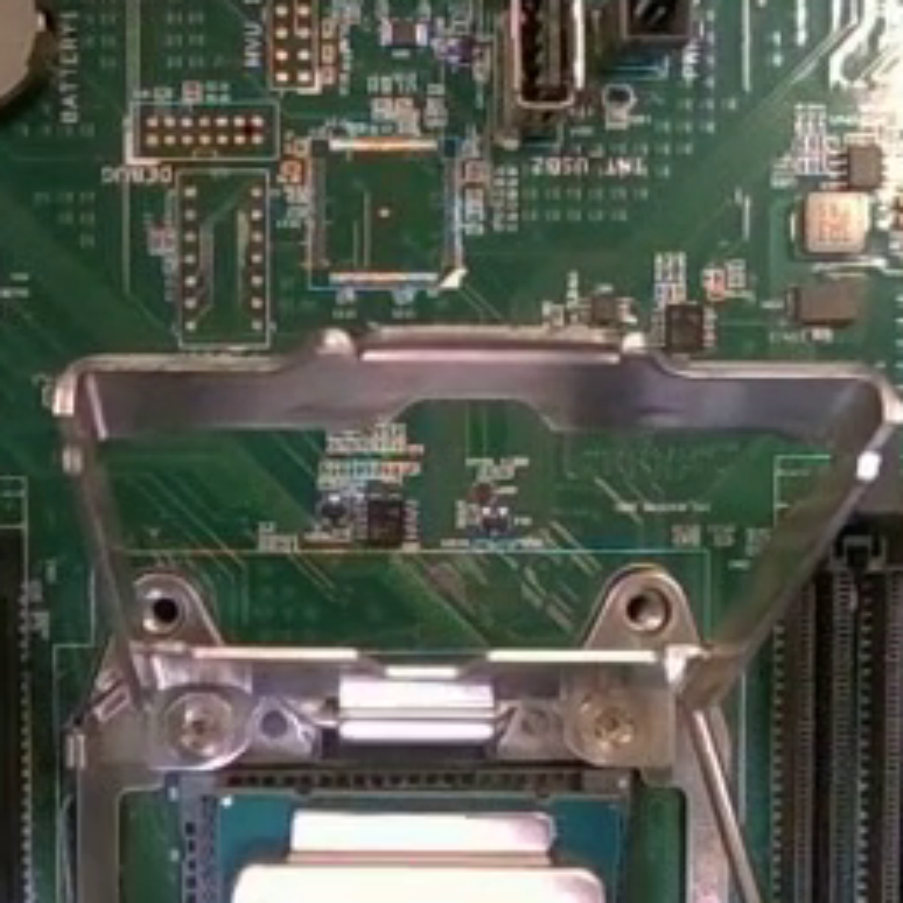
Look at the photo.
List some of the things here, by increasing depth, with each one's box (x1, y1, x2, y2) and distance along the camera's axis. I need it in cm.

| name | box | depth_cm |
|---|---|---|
| silver screw | [581, 700, 637, 752] | 15.7 |
| silver screw | [164, 690, 234, 760] | 15.7 |

